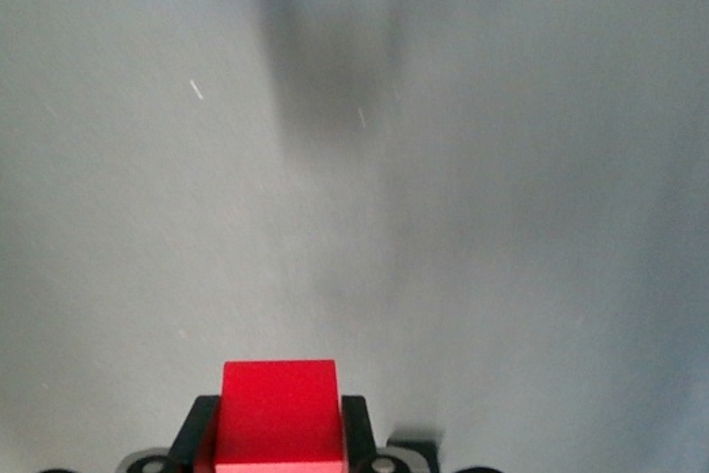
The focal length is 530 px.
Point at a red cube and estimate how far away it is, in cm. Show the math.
Pixel: (280, 422)
Edge pixels: (216, 442), (341, 439)
Apparent span = sqrt((341 - 216)^2 + (442 - 439)^2) = 125 px
Physical span: about 3.3 cm
Depth = focal length * physical span / apparent span = 530 * 3.3 / 125 = 14.0 cm
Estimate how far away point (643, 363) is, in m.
0.308
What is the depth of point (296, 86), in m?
0.211
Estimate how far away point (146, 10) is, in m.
0.194
